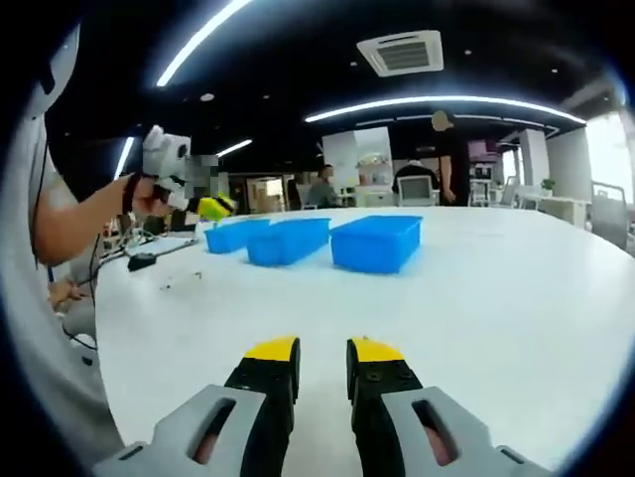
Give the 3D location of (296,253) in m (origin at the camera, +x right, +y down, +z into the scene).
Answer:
(-0.046, 0.024, 0.366)

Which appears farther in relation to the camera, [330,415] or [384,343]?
[384,343]

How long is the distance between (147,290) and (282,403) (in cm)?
37.4

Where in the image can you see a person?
(451, 150)

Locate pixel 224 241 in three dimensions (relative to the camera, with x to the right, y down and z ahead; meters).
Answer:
(-0.238, 0.005, 0.472)

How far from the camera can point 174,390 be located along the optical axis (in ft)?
0.310

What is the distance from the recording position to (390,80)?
239.2 cm

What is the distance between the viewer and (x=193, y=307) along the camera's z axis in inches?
8.69

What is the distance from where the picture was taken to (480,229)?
17.22 inches

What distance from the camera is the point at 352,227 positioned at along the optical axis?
0.383 meters

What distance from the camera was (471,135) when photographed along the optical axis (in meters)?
3.266

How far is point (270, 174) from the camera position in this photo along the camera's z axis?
437.6cm

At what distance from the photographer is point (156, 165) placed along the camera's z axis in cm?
22.4

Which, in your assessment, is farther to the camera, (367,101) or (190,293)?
(367,101)

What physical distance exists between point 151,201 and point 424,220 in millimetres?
715

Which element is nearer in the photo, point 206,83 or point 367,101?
point 206,83

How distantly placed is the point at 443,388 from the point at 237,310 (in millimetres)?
213

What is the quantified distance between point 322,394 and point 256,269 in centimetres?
26.9
